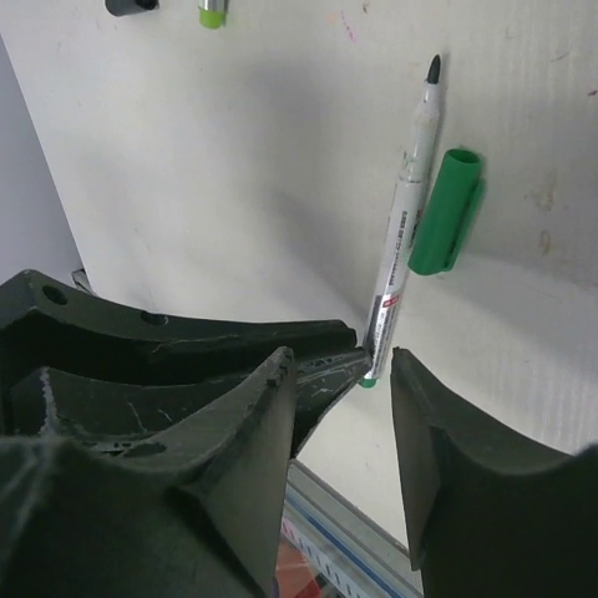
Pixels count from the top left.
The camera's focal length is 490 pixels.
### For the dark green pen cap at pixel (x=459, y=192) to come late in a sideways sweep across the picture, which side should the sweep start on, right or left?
Left.

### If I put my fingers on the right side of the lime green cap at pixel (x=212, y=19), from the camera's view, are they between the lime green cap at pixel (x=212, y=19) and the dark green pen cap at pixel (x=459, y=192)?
Yes.

